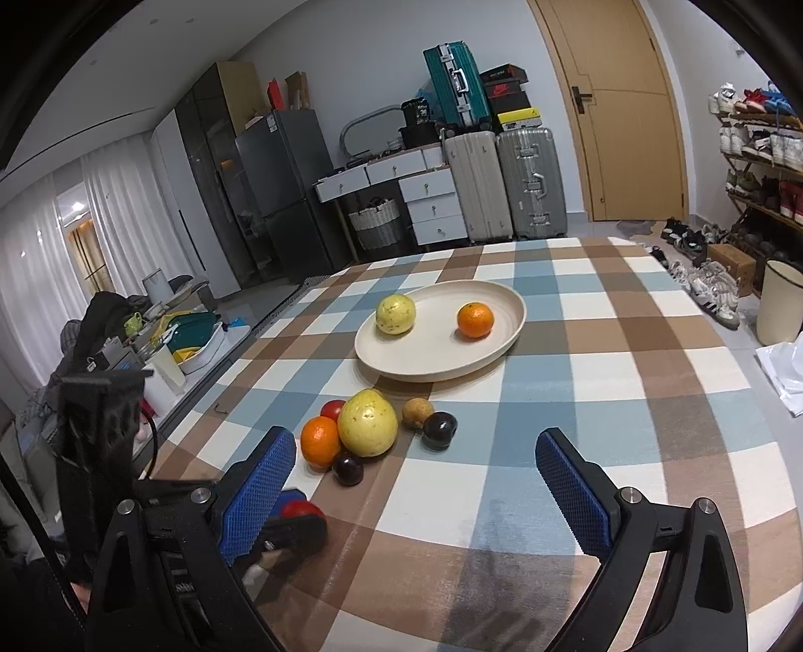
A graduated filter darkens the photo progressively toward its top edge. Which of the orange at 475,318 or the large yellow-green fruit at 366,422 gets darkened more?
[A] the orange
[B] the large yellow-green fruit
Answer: A
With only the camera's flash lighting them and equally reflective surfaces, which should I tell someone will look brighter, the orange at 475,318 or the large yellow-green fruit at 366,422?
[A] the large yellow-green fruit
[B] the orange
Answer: A
